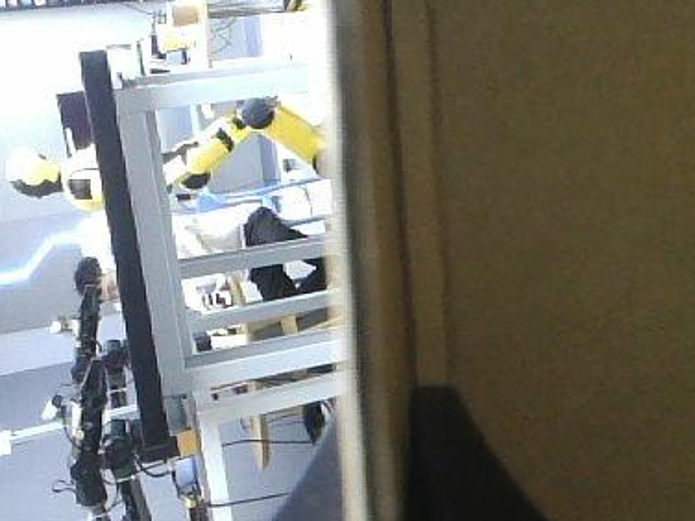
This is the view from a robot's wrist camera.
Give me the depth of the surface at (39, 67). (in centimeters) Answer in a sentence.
The surface at (39, 67) sits 413.0cm from the camera.

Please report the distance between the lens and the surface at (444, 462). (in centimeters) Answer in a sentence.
The surface at (444, 462) sits 9.6cm from the camera.

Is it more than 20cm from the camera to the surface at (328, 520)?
No

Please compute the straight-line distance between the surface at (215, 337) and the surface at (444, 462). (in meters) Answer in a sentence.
A straight line from the surface at (215, 337) to the surface at (444, 462) would be 1.850m long.

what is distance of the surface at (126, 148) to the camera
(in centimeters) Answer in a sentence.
The surface at (126, 148) has a depth from the camera of 151.3cm.

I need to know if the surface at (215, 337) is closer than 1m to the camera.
No

